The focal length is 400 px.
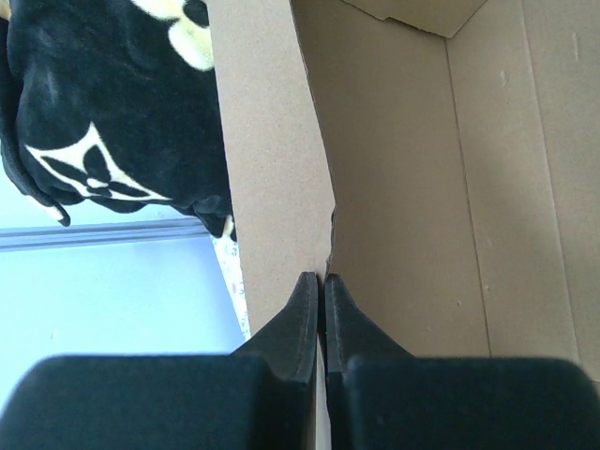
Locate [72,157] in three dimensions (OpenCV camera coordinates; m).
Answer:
(-0.257, -0.077, 0.477)

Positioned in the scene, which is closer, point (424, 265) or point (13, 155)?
point (424, 265)

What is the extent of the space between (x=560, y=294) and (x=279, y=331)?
0.209 m

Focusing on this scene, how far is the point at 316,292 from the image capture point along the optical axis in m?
0.121

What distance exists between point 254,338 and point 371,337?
0.083ft

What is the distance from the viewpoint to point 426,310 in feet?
0.832

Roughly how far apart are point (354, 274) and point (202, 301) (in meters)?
0.597

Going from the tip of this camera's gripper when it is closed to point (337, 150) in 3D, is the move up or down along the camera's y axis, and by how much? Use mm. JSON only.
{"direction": "up", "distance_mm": 65}

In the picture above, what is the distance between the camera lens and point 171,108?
1.418 feet

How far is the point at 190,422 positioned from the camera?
0.102 feet

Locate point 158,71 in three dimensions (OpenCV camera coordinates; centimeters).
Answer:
(-13.5, -14.8, 40.2)

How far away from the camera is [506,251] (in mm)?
254

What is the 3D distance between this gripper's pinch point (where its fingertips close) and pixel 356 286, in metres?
0.090

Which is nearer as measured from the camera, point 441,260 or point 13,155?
point 441,260

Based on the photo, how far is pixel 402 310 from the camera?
0.247m

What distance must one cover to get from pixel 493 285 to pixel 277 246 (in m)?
0.178

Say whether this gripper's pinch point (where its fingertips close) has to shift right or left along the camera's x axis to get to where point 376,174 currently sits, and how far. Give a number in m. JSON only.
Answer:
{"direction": "right", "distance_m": 0.038}

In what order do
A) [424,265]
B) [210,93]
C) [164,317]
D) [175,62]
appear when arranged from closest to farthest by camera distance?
[424,265] → [175,62] → [210,93] → [164,317]

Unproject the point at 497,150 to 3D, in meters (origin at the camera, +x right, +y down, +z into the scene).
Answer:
(0.131, -0.049, 0.257)

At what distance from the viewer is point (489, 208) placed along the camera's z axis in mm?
264

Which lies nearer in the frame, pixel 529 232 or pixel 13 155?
pixel 529 232

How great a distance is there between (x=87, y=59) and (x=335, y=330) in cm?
42.2

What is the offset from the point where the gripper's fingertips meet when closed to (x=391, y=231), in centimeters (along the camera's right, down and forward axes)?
(4.8, -1.6, 10.2)

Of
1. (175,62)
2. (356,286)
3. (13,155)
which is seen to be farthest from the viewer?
(13,155)

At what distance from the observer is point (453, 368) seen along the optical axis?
3.2 centimetres

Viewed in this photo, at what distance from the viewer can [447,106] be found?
0.284 m
